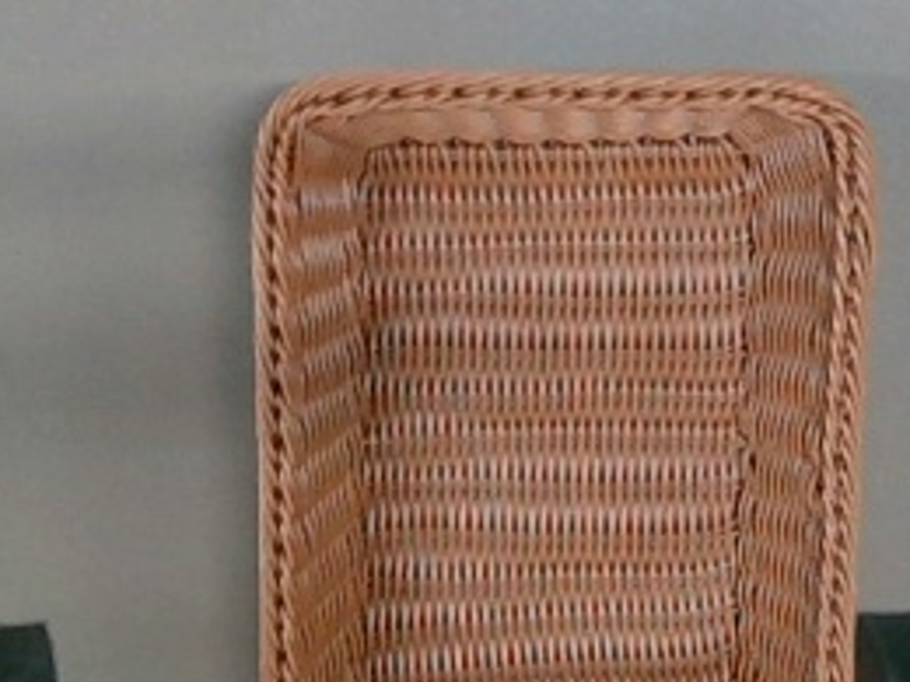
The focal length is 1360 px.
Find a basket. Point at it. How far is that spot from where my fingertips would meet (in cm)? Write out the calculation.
Where the fingertips would meet: at (458, 641), depth ≈ 16.4 cm
Basket: at (565, 302), depth ≈ 59.2 cm
Forward = object depth − fingertip depth = 59.2 − 16.4 = 42.8 cm
Right of the fingertips ≈ 1.8 cm
Down from the fingertips ≈ 0.7 cm
Distance = √(forward² + right² + down²) = √(42.8² + 1.8² + 0.7²) = 42.8 cm
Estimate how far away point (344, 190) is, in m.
0.578
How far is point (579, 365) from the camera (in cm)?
59.5
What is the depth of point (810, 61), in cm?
58.4
